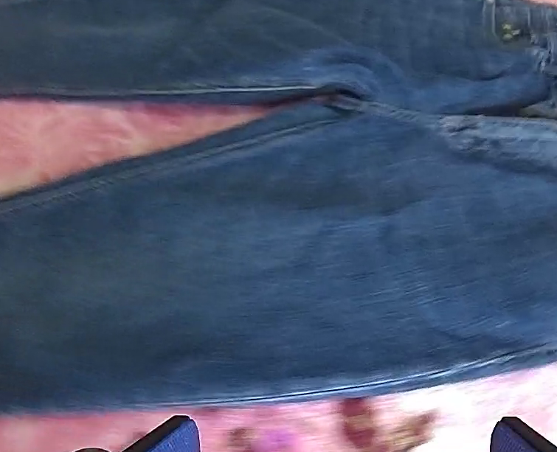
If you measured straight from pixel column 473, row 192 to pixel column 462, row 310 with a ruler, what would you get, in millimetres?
~111 mm
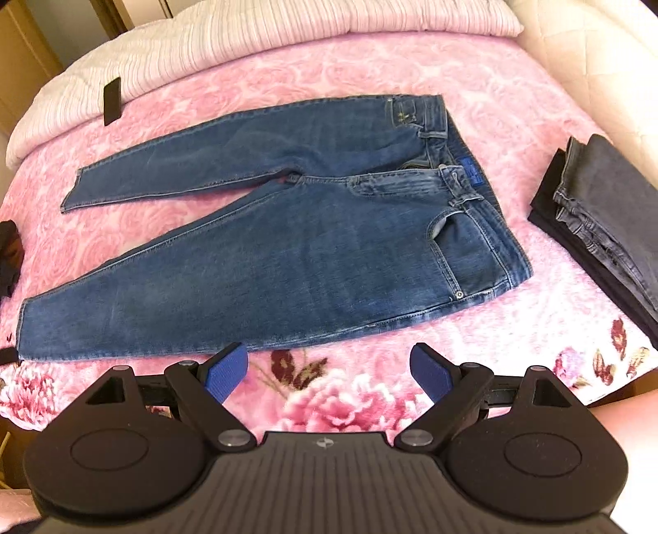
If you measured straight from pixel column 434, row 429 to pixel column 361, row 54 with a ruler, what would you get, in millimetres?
~866 mm
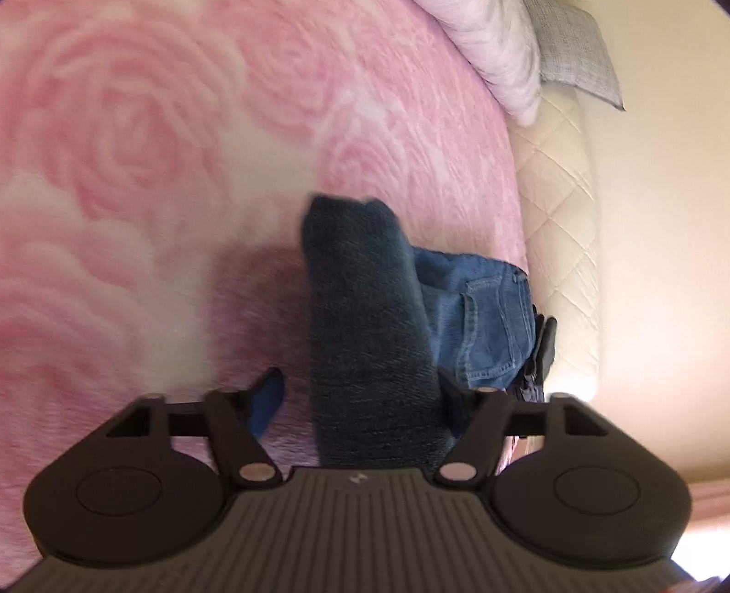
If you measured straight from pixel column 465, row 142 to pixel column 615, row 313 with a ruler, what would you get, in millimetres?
~1035 mm
